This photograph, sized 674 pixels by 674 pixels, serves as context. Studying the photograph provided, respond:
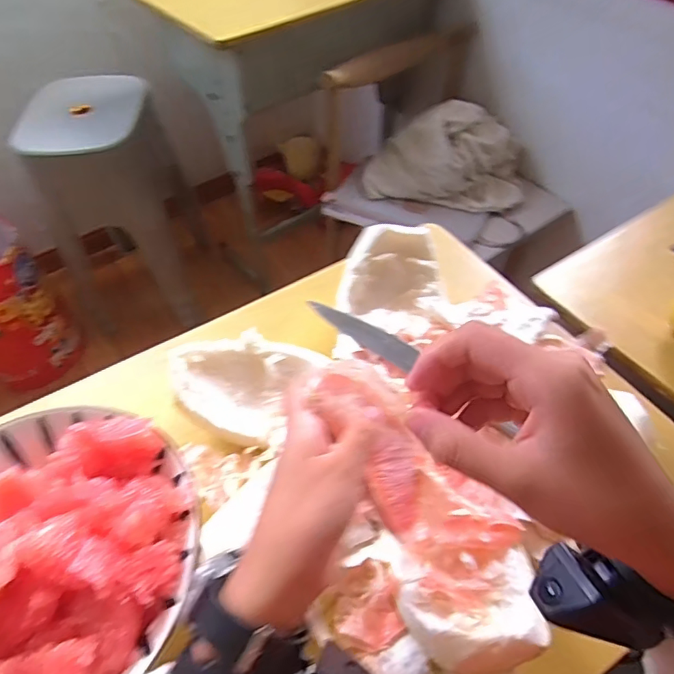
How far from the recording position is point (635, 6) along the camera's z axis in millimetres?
1008

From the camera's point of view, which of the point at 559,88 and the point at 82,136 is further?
the point at 559,88

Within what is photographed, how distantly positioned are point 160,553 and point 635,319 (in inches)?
18.22

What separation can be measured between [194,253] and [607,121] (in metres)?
1.182

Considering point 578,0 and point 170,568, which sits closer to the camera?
point 170,568

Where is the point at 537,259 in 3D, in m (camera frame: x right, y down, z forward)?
(0.474, -0.184, 1.177)

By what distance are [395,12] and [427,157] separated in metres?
0.335

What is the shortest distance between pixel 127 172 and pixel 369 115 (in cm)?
65.3

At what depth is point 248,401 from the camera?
411mm

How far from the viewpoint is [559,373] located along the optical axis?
19.3 cm

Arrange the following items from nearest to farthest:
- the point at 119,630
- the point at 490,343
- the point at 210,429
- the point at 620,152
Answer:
the point at 490,343, the point at 119,630, the point at 210,429, the point at 620,152

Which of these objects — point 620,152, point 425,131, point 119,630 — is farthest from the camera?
point 620,152

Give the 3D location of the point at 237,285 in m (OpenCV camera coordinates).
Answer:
(-0.289, -0.148, 1.439)

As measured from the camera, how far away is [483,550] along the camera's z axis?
32.0 centimetres

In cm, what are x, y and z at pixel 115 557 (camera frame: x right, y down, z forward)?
(-12.2, 12.2, 27.4)

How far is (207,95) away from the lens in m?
1.068

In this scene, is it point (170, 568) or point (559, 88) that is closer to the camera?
point (170, 568)

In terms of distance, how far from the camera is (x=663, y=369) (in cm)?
43.8

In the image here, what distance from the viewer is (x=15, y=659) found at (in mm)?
258

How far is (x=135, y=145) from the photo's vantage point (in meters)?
1.120

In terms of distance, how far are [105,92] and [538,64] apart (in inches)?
43.56

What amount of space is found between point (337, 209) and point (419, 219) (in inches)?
7.23

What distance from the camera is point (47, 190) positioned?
1.124 metres
